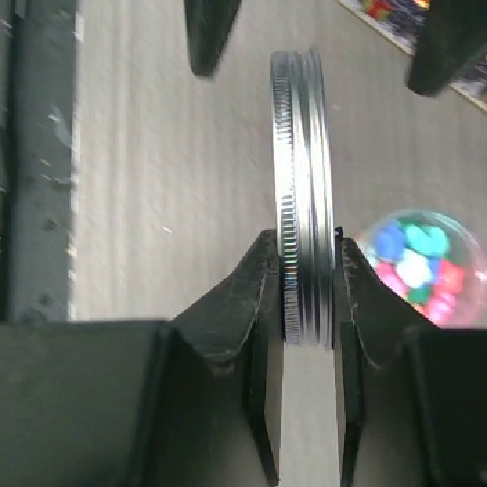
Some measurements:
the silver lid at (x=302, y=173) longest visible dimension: 7.1 centimeters.
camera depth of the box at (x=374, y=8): 38.2 centimeters.
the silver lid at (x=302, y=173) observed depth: 12.1 centimeters.
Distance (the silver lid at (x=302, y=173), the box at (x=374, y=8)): 29.2 centimeters.
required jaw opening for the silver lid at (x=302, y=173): 1.2 centimeters.
